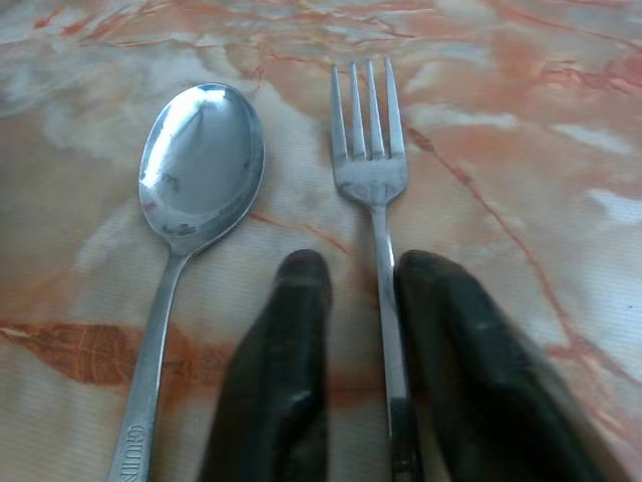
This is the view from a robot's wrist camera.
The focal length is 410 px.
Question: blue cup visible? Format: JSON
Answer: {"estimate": false}

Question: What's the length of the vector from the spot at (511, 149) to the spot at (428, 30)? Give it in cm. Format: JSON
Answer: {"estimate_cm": 7.6}

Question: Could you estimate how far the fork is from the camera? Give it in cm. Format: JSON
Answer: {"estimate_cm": 13.0}

